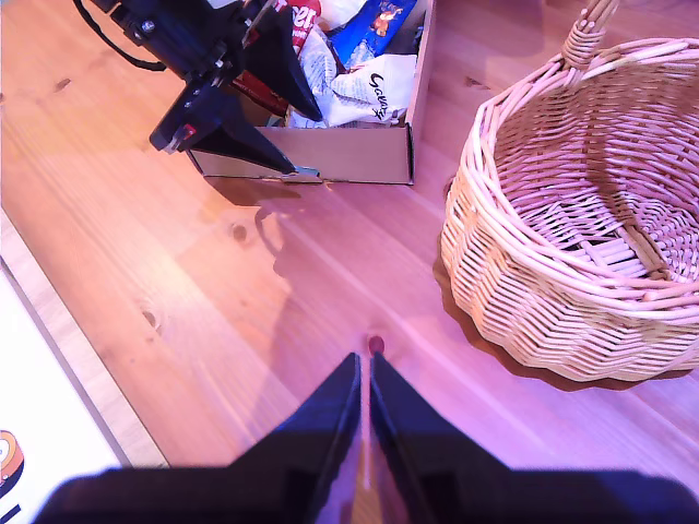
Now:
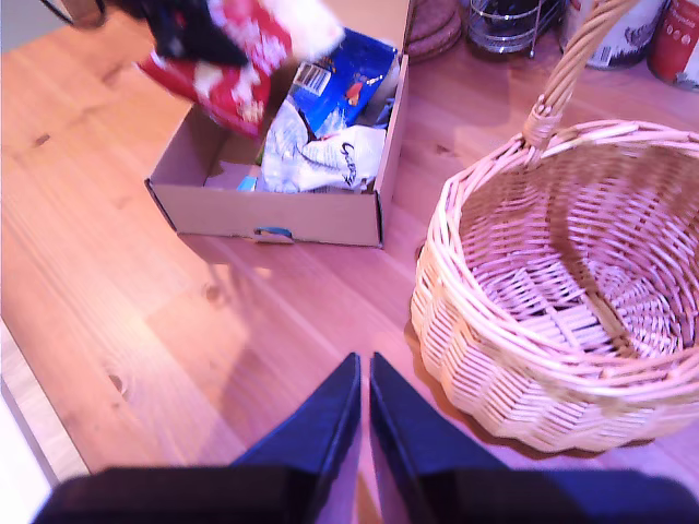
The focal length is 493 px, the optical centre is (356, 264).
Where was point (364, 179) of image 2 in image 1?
[395, 112]
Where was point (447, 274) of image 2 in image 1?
[481, 200]
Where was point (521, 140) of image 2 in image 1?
[560, 61]
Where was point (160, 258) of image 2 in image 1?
[186, 199]
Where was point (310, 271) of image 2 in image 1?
[337, 210]
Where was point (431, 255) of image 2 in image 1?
[464, 183]
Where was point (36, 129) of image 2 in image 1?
[56, 73]
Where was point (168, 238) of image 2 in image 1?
[194, 180]
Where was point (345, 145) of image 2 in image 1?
[374, 77]
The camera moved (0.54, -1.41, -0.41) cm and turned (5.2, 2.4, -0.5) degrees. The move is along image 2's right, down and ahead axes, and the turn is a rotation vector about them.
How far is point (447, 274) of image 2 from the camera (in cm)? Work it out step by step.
In image 1: (481, 200)
Lens distortion: small
With the camera's turn undone = (481, 200) rotated by (-5.2, -2.4, 0.5) degrees = (459, 246)
Shift in y = 246 - 274 = -28 px
Pixels from centre = 246 - 264 = -18 px
Depth = (focal length * move down - pixels from centre * move ahead) / shift = (493 * (-1.41) - (-18) * (-0.41)) / (-28) = (-695.13 - 7.38) / (-28) = -702.51 / (-28) = 25.1 cm
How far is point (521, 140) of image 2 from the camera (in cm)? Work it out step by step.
In image 1: (560, 61)
Lens distortion: small
With the camera's turn undone = (560, 61) rotated by (-5.2, -2.4, 0.5) degrees = (532, 116)
Shift in y = 116 - 140 = -24 px
Pixels from centre = 116 - 264 = -148 px
Depth = (focal length * move down - pixels from centre * move ahead) / shift = (493 * (-1.41) - (-148) * (-0.41)) / (-24) = (-695.13 - 60.68) / (-24) = -755.81 / (-24) = 31.5 cm
